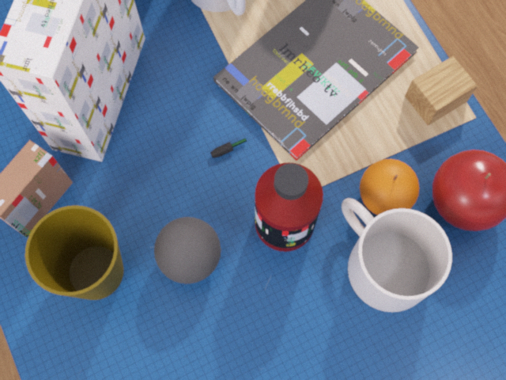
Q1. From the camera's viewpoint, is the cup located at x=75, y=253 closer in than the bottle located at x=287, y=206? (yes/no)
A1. No

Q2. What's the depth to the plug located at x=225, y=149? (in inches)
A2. Around 29.0in

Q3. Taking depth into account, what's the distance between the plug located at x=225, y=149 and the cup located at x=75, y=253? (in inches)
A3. Around 7.6in

